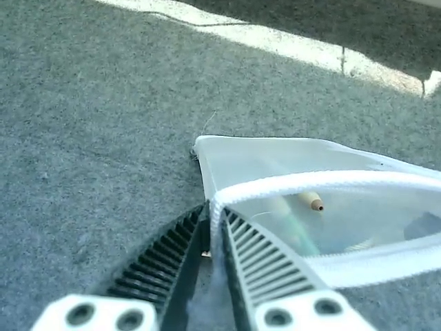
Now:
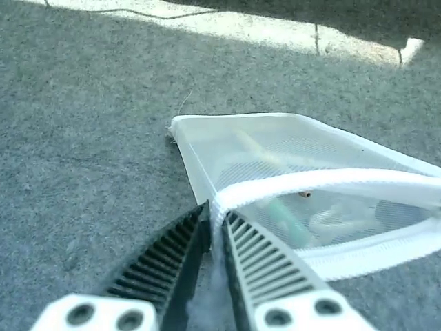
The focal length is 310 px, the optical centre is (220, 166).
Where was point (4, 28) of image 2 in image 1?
[38, 18]
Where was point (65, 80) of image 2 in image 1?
[93, 74]
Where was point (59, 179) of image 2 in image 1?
[77, 171]
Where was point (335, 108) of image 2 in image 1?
[355, 131]
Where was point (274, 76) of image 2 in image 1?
[298, 93]
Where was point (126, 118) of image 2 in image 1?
[149, 118]
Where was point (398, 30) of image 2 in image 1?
[422, 61]
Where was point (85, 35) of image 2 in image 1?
[116, 33]
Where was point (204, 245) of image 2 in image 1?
on the gripper
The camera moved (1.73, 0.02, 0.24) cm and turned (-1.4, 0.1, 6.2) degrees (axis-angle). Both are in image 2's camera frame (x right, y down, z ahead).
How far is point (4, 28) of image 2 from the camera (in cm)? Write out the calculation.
In image 1: (38, 18)
Lens distortion: small
With the camera's turn undone = (38, 18) rotated by (1.4, -0.1, -6.2) degrees = (20, 29)
Shift in x = 20 - 4 = 16 px
Pixels from centre = 20 - 220 = -200 px
Depth = (focal length · move right - pixels from centre · move ahead) / shift = (310 · 1.73 - (-200) · 0.24) / 16 = (536.3 - (-48)) / 16 = 584.3 / 16 = 36.5 cm
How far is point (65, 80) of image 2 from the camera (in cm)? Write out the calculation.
In image 1: (93, 74)
Lens distortion: small
With the camera's turn undone = (93, 74) rotated by (1.4, -0.1, -6.2) degrees = (82, 80)
Shift in x = 82 - 65 = 17 px
Pixels from centre = 82 - 220 = -138 px
Depth = (focal length · move right - pixels from centre · move ahead) / shift = (310 · 1.73 - (-138) · 0.24) / 17 = (536.3 - (-33.12)) / 17 = 569.42 / 17 = 33.5 cm
